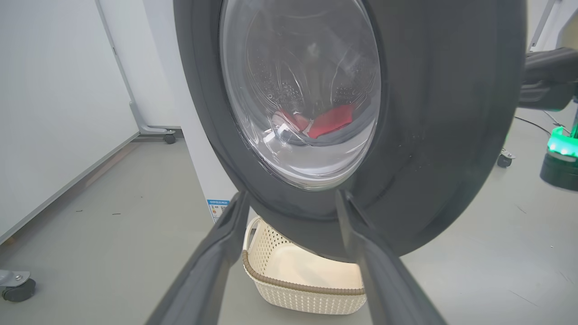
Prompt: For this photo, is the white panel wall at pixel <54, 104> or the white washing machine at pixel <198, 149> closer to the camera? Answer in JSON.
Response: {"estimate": "white washing machine"}

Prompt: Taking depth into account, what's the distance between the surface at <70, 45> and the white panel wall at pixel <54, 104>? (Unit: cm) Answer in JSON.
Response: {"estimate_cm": 23.8}

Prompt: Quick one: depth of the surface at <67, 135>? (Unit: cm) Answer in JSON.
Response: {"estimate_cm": 81.3}

